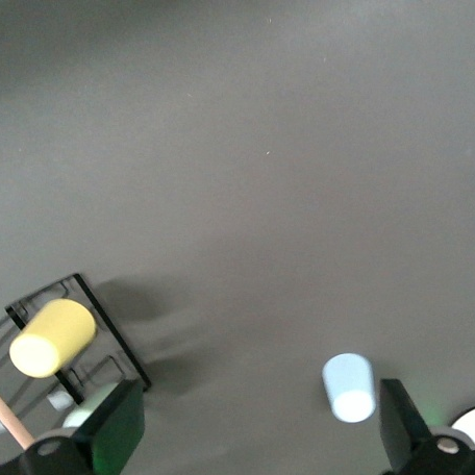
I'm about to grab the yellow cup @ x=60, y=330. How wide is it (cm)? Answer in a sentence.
The yellow cup @ x=60, y=330 measures 6.8 cm across.
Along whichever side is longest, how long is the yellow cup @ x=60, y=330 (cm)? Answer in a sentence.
Judging from the image, the yellow cup @ x=60, y=330 is about 10.6 cm long.
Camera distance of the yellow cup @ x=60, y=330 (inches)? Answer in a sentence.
The distance between the lens and the yellow cup @ x=60, y=330 is 19.7 in.
